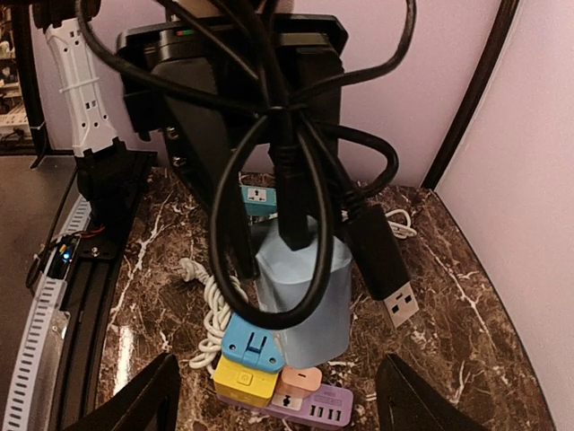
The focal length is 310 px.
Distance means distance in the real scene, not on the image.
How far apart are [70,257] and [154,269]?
14.7cm

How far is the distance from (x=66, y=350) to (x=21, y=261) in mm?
189

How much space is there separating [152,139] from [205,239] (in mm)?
300

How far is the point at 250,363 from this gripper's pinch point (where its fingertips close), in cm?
19.2

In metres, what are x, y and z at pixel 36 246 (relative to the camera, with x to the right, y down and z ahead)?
(-0.408, 0.051, 0.406)

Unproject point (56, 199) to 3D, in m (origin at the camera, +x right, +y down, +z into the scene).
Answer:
(-0.433, -0.032, 0.491)

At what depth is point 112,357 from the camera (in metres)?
0.323

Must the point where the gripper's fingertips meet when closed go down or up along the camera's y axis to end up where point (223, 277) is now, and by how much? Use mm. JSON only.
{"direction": "up", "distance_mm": 38}

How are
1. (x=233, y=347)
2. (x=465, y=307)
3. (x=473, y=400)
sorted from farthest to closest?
1. (x=465, y=307)
2. (x=473, y=400)
3. (x=233, y=347)

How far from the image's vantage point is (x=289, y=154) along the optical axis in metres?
0.093

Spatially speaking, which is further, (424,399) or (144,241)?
(144,241)

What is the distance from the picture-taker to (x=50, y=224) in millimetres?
445

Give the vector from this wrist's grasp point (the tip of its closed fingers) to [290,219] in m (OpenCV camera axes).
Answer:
(0.003, -0.051, 0.004)

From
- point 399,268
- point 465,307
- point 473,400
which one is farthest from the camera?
point 465,307

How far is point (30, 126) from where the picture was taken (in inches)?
20.35

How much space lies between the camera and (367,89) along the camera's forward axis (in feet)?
2.010

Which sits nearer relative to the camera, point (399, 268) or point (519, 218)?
point (399, 268)

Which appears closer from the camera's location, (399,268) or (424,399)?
(424,399)

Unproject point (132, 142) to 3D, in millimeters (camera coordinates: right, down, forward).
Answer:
(-333, -168, 634)

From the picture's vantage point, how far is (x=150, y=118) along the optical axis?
5.15 inches

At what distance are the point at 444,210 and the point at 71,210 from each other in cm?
82.9

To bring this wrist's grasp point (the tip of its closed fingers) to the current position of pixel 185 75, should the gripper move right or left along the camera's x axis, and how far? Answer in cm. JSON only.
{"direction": "left", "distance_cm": 3.2}

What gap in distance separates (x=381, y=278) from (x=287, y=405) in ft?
0.938

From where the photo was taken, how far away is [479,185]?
0.628 m

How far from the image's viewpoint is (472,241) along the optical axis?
0.643 metres

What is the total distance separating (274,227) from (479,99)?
76.6cm

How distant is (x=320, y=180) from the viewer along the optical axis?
0.296 feet
